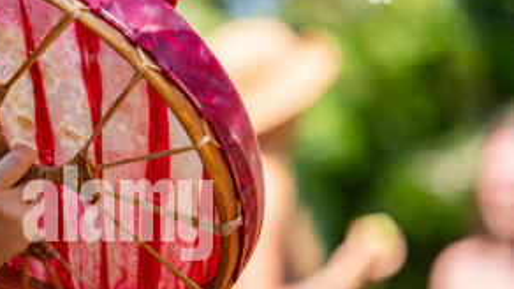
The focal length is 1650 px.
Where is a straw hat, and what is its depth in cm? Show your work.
Location: (275, 67)
Endpoints: (208, 39), (328, 87)
Size in the image = sqrt((328 - 208)^2 + (87 - 39)^2) = 129 px
Physical size: about 30.7 cm
Depth = focal length * physical size / size in the image = 1650 * 30.7 / 129 = 392.7 cm
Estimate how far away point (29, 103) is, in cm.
170.2
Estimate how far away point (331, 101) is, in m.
4.955
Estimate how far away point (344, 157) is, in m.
5.005
